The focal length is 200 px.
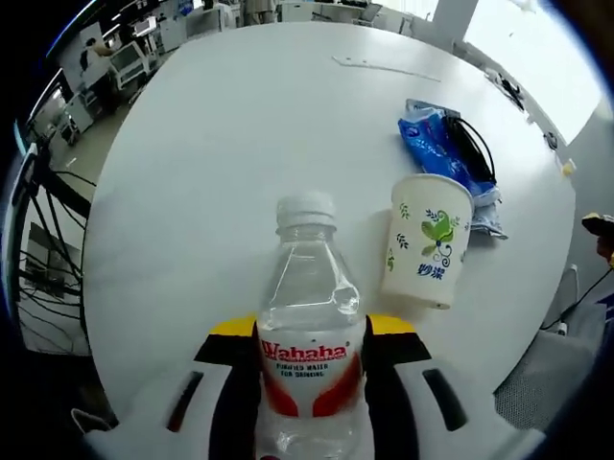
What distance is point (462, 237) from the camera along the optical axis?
0.350 feet

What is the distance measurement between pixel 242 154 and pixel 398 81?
33.1cm

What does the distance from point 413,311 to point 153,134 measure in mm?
381

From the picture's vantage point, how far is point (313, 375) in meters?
0.072

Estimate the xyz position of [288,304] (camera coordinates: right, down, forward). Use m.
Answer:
(-0.011, 0.033, 0.083)

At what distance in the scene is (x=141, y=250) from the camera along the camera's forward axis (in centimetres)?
14.4

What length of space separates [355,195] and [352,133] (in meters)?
0.086

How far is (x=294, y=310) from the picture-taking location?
0.082 meters

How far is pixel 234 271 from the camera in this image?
146 mm

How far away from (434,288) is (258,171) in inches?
6.82

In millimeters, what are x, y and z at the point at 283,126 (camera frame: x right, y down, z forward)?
(-33, -115, 208)

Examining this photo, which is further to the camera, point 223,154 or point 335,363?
point 223,154

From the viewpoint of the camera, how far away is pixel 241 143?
196 millimetres

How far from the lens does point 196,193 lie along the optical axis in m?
0.170

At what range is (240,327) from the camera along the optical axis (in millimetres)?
91

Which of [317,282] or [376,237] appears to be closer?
[317,282]

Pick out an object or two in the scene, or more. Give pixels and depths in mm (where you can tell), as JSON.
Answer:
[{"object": "desk", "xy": [240, 134], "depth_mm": 201}, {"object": "white paper cup", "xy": [428, 240], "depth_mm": 107}, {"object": "coiled black cable", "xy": [477, 146]}, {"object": "blue plastic packet", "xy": [438, 142], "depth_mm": 189}]

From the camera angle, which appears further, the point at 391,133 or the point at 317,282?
the point at 391,133
